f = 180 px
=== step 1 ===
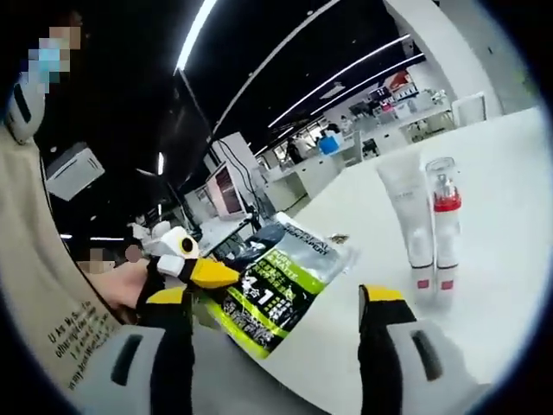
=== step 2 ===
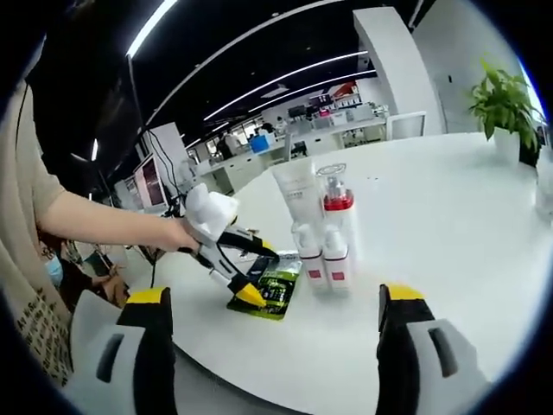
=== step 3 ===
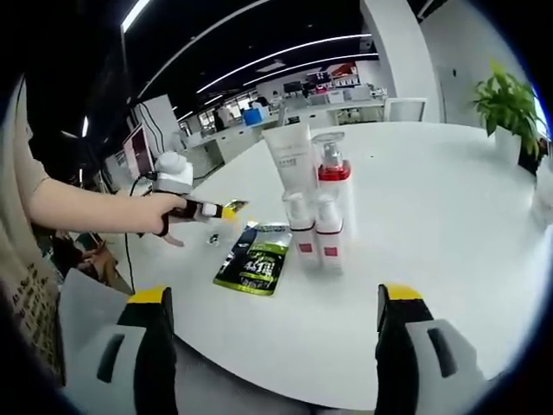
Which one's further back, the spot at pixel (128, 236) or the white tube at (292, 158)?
The spot at pixel (128, 236).
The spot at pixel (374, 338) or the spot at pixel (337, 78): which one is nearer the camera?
The spot at pixel (374, 338).
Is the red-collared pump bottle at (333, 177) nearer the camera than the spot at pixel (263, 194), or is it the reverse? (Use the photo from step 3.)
The red-collared pump bottle at (333, 177).
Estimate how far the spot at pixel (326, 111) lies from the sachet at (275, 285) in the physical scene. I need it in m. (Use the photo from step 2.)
Approximately 4.99 m.
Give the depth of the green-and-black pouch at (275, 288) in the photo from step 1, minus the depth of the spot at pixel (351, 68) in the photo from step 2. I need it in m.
-3.70 m.
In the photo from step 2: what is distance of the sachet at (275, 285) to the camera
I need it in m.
Approximately 0.29 m.
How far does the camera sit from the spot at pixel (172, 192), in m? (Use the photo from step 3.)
Approximately 0.29 m.
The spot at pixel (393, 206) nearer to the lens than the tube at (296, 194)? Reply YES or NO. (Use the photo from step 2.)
NO.
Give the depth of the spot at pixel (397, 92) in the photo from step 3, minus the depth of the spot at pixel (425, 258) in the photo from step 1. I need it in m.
1.50 m.
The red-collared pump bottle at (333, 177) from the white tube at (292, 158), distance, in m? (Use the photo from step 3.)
Approximately 0.06 m.
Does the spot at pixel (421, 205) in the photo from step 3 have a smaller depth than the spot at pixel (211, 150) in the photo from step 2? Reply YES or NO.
YES.
